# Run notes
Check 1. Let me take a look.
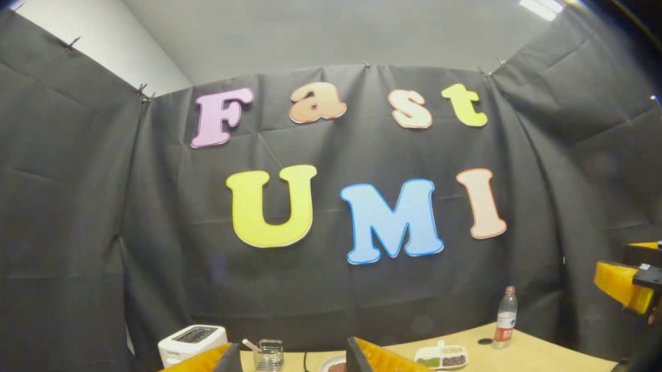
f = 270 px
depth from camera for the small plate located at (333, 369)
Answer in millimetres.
Approx. 589 millimeters.
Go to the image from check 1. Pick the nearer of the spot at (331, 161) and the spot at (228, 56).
The spot at (331, 161).
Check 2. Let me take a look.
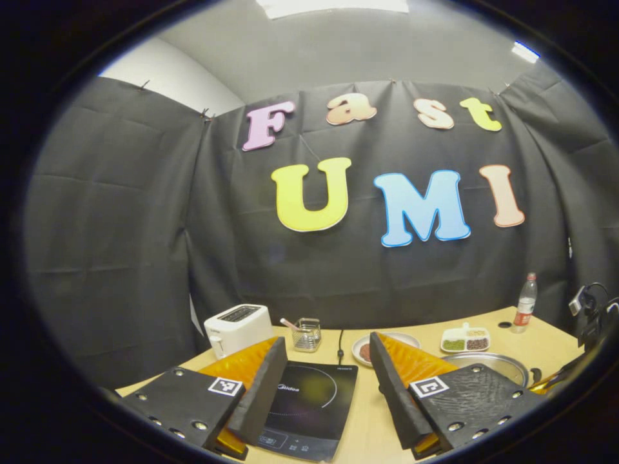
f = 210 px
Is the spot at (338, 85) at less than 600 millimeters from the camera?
No.
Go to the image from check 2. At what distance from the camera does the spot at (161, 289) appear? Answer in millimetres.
Approx. 722 millimeters.
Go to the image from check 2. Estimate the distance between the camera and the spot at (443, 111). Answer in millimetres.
Approx. 715 millimeters.
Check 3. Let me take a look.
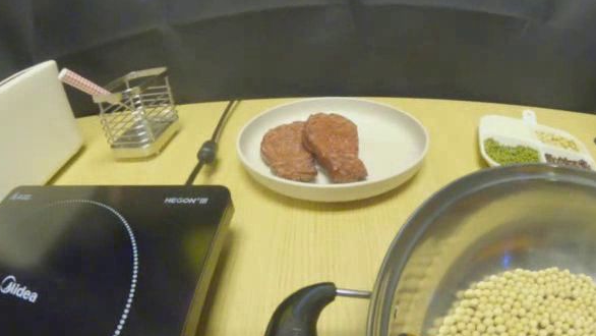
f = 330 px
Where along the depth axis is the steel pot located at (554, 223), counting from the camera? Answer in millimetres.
Approx. 189 millimeters.
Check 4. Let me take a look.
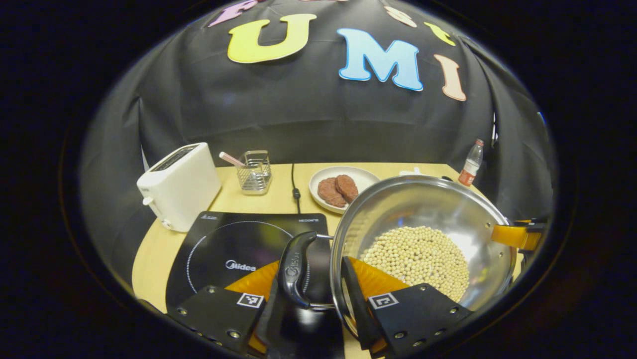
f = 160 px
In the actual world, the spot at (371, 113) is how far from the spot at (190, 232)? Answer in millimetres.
Approx. 683 millimeters.
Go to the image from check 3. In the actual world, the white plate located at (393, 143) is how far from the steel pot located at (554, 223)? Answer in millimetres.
Approx. 220 millimeters.
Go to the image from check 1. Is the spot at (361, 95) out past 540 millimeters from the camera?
Yes.
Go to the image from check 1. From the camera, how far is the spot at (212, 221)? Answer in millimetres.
Approx. 915 millimeters.
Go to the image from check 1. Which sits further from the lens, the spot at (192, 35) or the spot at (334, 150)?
The spot at (192, 35).
